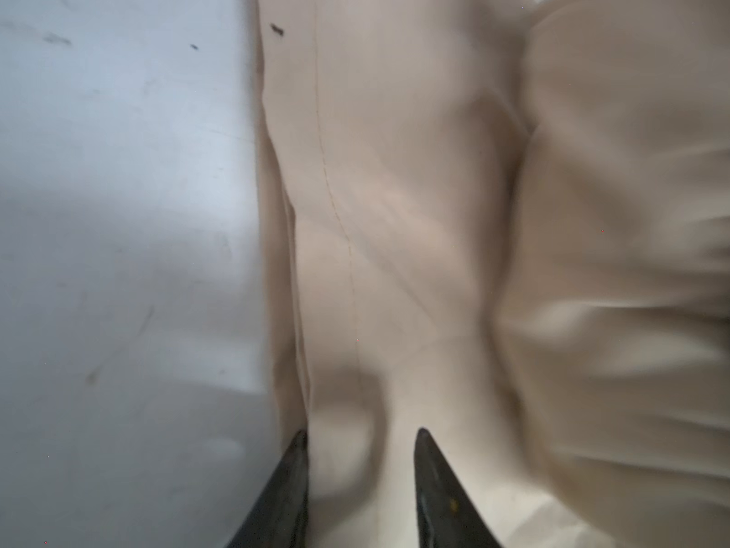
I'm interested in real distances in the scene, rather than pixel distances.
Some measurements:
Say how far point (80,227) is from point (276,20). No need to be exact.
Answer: 8 cm
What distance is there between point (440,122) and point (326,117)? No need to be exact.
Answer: 5 cm
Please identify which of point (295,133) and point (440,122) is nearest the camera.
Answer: point (295,133)
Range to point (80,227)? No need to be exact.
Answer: 7 cm
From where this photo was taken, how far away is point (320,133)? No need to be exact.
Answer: 10 cm
